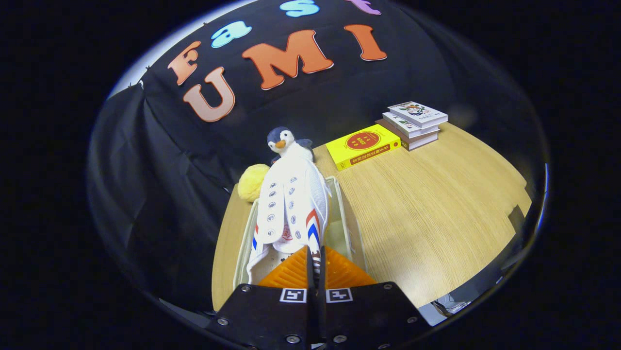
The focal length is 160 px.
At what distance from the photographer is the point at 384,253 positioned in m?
0.278

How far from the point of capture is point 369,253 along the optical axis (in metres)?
0.294

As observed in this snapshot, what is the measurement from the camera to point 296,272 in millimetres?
95

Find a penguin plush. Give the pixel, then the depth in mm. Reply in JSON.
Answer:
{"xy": [286, 142], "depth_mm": 544}

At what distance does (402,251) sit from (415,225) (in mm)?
76

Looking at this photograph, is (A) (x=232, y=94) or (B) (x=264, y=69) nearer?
(B) (x=264, y=69)

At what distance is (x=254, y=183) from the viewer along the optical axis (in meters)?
0.544

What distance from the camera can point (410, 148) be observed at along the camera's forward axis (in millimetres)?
480

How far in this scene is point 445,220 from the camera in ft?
0.859

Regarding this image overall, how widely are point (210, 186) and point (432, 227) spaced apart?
3.698 feet

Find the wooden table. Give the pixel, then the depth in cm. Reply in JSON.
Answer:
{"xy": [436, 209], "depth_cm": 29.5}

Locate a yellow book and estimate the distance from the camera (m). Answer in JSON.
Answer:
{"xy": [363, 145], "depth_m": 0.555}

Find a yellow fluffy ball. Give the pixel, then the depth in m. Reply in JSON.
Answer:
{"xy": [252, 182], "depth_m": 0.543}

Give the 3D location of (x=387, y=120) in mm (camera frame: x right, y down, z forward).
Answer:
(329, -321, 629)

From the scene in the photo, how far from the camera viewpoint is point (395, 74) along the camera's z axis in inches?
21.69

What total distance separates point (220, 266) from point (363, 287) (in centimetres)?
54.1

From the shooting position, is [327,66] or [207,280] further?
[207,280]

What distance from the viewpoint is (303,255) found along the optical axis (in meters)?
0.118

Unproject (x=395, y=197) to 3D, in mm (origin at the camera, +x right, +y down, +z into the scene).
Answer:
(208, 49, 378)

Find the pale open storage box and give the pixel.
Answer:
(345, 214)

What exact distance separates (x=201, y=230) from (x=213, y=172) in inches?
17.46

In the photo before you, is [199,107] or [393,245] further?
[199,107]

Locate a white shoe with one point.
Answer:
(290,206)
